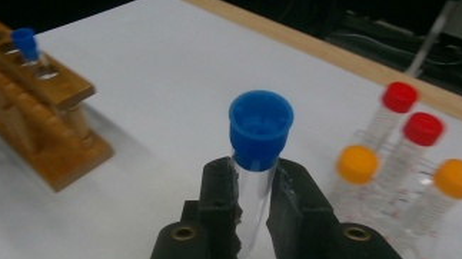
Would the blue-capped tube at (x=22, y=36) be in the half of this photo touching the neighbouring image if the neighbour went on the left?
(A) no
(B) yes
Answer: B
Suppose you skip the blue-capped tube except when it is nearer the camera than the orange cap at (x=458, y=178). Do you skip the blue-capped tube?
(A) no
(B) yes
Answer: B
Does the blue-capped tube fail to be nearer the lens than the orange cap at (x=458, y=178)?
(A) yes
(B) no
Answer: A
If the blue-capped tube were turned to face the red cap at (x=399, y=98), would it be facing to the left or right in the photo?
(A) left
(B) right
Answer: B
